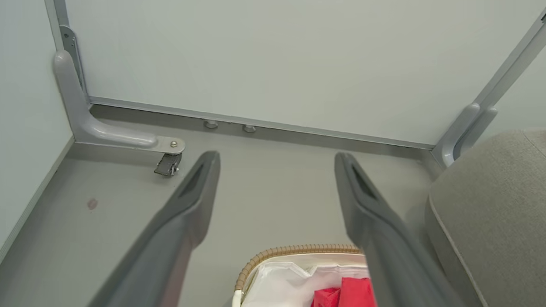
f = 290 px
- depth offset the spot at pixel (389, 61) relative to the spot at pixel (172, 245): 0.58 metres.
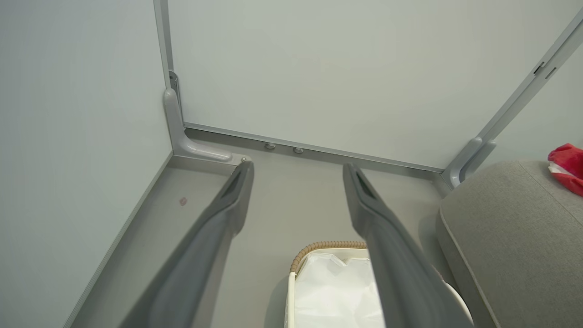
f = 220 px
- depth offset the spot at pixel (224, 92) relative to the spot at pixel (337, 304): 0.20 metres.
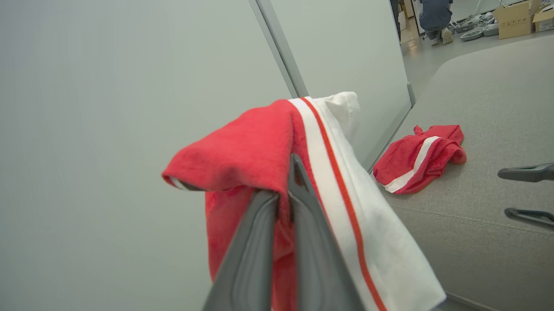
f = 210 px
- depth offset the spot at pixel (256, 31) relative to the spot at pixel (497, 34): -1.49 metres.
